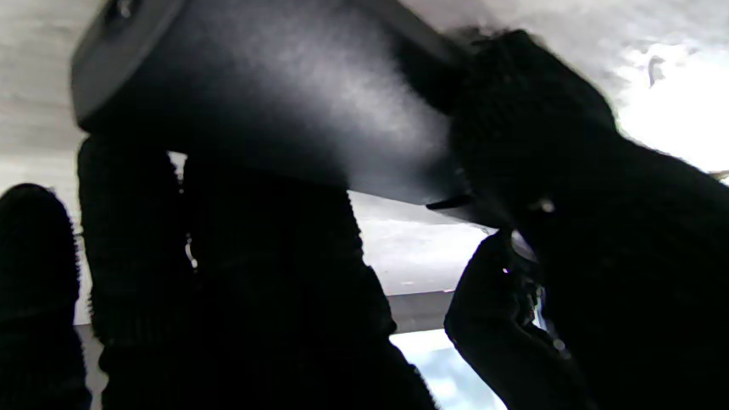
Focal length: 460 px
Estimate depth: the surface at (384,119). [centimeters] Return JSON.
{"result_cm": 8.7}
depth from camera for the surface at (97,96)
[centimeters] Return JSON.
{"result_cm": 5.8}
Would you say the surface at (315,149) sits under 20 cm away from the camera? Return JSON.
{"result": true}
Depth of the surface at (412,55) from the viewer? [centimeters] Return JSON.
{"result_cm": 7.1}
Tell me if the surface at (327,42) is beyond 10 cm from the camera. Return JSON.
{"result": false}
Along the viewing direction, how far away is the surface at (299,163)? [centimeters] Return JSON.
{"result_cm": 9.1}
